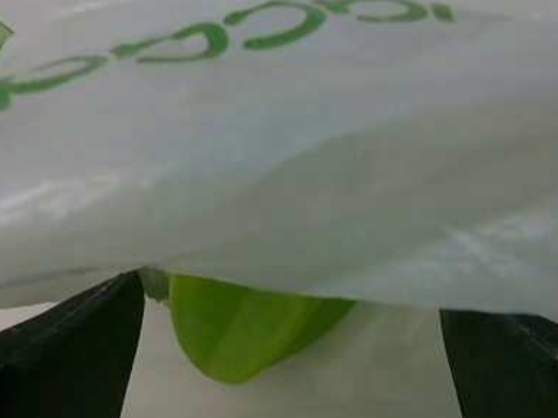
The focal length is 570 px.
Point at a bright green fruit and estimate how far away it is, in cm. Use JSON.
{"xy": [244, 324], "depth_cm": 18.8}
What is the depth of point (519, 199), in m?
0.196
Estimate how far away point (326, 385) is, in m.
0.195
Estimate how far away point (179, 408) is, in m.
0.233
